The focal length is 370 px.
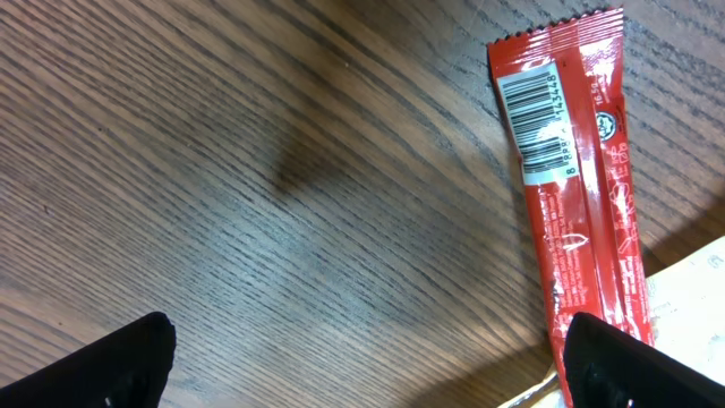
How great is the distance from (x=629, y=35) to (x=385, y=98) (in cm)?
6.9

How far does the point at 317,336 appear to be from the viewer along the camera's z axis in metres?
0.15

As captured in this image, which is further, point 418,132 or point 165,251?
point 165,251

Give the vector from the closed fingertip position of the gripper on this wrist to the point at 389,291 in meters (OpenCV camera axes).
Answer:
(0.010, -0.001, 0.043)

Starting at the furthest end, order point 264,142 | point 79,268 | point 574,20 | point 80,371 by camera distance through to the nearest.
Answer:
point 79,268 → point 264,142 → point 574,20 → point 80,371

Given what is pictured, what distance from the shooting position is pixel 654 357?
0.07 meters

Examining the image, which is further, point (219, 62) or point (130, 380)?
point (219, 62)

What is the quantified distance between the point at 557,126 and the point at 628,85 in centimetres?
2.4

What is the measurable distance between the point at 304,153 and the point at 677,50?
0.364 feet

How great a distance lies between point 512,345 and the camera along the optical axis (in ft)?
0.47

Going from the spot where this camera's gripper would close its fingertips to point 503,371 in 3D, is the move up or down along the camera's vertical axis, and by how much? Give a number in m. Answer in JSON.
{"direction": "down", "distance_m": 0.033}

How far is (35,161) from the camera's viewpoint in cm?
13.0

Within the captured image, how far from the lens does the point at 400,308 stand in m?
0.14

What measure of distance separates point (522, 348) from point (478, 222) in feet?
0.19

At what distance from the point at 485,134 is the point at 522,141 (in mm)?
11

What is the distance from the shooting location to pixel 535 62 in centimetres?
10.1

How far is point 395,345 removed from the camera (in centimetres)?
14.7

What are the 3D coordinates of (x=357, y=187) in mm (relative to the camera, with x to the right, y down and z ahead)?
(-2, -6, 123)

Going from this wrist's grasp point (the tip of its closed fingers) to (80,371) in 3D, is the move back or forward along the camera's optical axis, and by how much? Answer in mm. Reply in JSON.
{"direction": "back", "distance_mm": 30}

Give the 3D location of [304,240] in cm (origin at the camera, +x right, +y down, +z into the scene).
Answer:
(-2.2, 1.3, 13.3)

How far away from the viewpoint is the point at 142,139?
0.405 feet

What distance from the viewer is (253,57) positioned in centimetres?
11.1

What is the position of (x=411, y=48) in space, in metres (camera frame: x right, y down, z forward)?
(0.014, -0.045, 0.106)

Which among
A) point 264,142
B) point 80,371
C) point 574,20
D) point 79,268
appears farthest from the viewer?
point 79,268

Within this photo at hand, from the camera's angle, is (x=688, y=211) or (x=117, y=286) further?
(x=117, y=286)

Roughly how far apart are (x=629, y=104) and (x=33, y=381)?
152 mm

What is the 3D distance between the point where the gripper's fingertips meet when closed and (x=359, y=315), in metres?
0.05
